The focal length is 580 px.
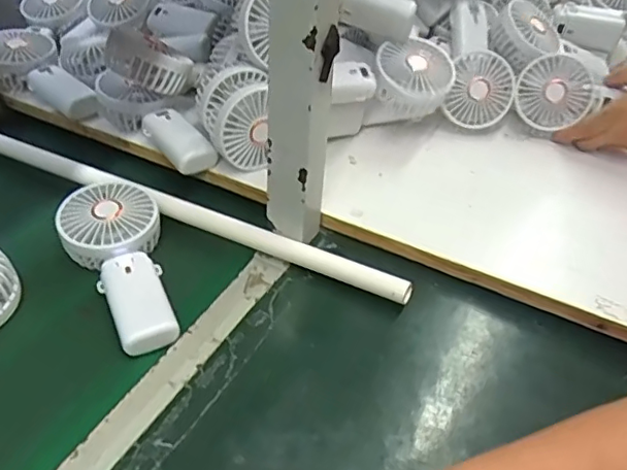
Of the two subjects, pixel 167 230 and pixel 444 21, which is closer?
pixel 167 230

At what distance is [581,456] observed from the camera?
12.55 inches

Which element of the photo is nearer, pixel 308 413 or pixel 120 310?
pixel 308 413

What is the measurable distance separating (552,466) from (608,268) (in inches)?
10.87

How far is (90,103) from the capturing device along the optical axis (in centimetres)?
63.2

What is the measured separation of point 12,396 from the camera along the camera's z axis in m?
0.420

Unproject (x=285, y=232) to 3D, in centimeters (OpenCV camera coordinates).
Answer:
(-2.6, -0.2, 53.3)

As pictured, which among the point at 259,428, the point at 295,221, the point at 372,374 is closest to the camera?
the point at 259,428

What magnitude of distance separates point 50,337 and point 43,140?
25.8cm

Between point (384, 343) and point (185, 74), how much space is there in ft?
1.124

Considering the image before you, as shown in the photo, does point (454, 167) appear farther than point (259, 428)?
Yes

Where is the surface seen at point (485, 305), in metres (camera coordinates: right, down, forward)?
(0.154, 0.063, 0.519)

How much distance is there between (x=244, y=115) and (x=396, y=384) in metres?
0.290

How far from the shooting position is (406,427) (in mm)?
419

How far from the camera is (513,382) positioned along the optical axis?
1.499ft

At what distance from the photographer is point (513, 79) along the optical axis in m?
0.671

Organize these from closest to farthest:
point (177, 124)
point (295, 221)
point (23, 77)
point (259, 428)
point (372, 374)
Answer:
point (259, 428)
point (372, 374)
point (295, 221)
point (177, 124)
point (23, 77)

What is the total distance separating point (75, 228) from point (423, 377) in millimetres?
322

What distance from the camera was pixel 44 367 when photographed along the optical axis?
0.439 meters

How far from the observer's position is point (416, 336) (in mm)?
480

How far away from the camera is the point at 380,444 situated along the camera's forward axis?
406 millimetres

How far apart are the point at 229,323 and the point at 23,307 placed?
0.561ft

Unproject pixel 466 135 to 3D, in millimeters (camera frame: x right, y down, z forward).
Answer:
(185, -120, 699)
